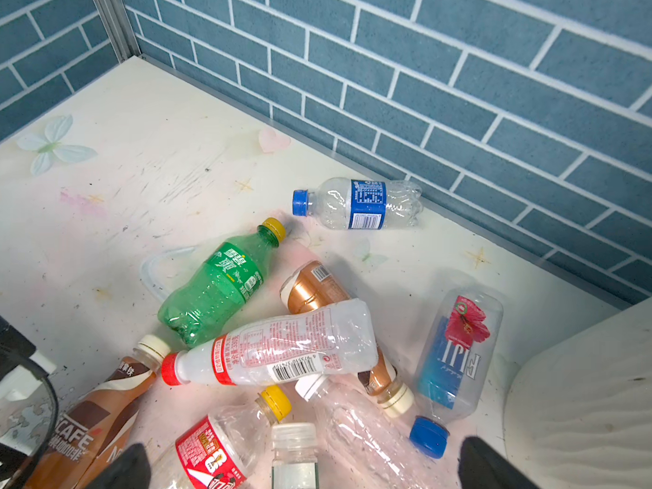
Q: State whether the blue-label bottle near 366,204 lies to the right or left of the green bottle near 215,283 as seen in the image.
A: Right
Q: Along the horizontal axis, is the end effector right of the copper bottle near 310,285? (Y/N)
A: N
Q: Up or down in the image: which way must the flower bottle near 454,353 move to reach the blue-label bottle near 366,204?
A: Up
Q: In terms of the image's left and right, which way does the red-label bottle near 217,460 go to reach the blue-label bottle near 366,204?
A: Right
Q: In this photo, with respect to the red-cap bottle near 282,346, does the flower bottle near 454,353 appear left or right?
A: Right
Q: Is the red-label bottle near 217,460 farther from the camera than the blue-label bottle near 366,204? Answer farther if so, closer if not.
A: Closer
